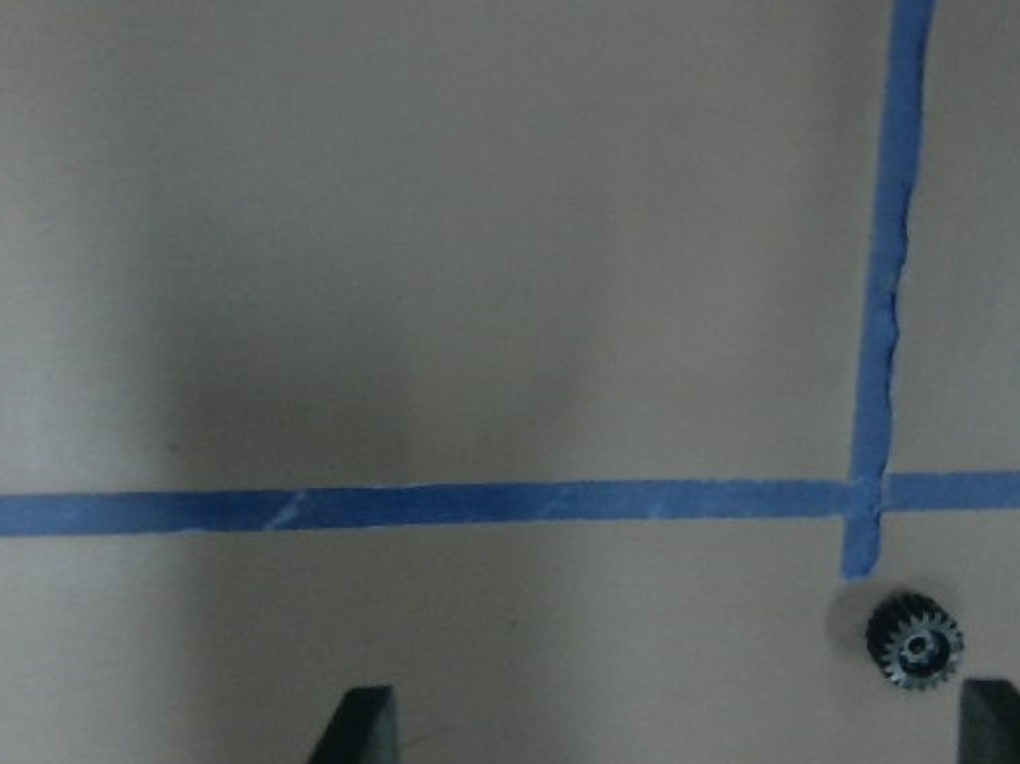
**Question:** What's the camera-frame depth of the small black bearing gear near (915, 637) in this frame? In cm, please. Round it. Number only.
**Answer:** 23

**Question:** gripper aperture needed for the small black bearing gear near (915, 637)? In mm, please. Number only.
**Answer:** 24

